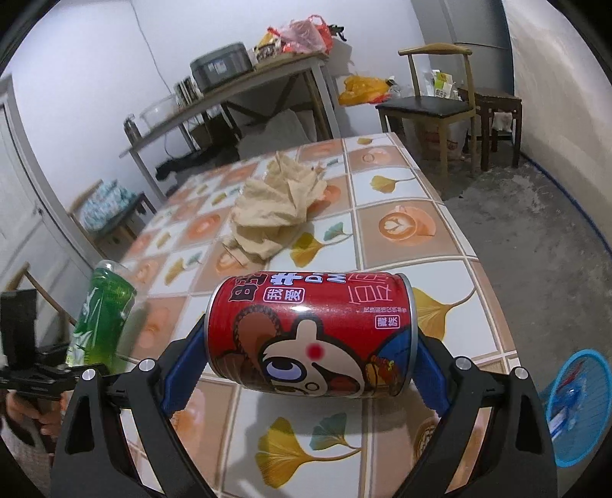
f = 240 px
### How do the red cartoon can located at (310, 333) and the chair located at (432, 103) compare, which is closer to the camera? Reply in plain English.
The red cartoon can sits closer.

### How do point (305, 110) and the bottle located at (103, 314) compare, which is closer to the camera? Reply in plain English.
The bottle located at (103, 314) sits closer.

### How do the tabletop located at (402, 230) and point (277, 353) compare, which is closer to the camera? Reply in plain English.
Point (277, 353) sits closer.

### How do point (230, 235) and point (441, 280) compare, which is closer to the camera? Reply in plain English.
Point (441, 280) sits closer.

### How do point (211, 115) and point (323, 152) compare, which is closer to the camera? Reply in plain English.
Point (323, 152) sits closer.

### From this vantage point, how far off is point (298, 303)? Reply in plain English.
Around 0.093m.

